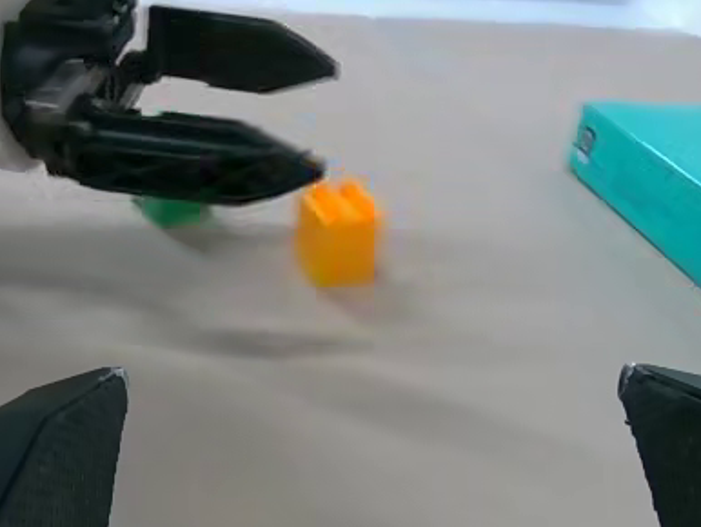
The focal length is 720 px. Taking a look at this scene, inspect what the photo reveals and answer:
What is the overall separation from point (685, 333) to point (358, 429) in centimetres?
18.7

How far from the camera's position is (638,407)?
0.098 metres

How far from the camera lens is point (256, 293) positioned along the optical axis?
12.70 inches

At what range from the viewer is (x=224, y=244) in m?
0.352

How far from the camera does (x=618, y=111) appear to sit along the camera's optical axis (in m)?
0.474

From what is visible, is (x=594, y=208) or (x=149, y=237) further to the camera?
(x=594, y=208)

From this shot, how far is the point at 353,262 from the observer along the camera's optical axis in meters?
0.335

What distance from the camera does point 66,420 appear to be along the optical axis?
0.076 metres

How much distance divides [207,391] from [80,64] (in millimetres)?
129

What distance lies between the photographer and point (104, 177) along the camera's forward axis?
25.1 centimetres

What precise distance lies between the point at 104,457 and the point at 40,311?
0.724 ft

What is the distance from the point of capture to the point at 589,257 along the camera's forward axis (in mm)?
405

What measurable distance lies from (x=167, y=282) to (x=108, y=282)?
26 millimetres

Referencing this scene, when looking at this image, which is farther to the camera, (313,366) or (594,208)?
(594,208)

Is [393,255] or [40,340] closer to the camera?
[40,340]

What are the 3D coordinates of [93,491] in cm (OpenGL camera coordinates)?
(-3.1, -2.7, -8.3)

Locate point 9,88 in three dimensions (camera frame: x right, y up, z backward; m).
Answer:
(-0.119, 0.061, -0.249)

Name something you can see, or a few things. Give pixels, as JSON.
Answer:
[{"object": "green cube", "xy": [167, 209]}]
